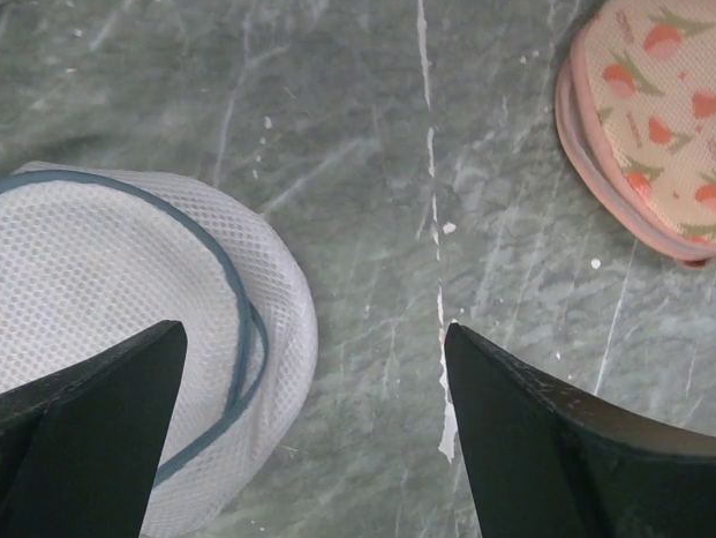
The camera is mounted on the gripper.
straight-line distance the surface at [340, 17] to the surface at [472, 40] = 8.6 centimeters
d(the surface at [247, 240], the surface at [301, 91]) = 10.0 centimeters
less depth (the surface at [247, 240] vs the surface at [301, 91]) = The surface at [247, 240]
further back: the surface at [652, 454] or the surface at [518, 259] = The surface at [518, 259]
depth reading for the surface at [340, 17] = 29.7 centimeters
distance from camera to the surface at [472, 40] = 32.0 centimeters
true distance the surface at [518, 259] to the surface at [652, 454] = 28.9 centimeters
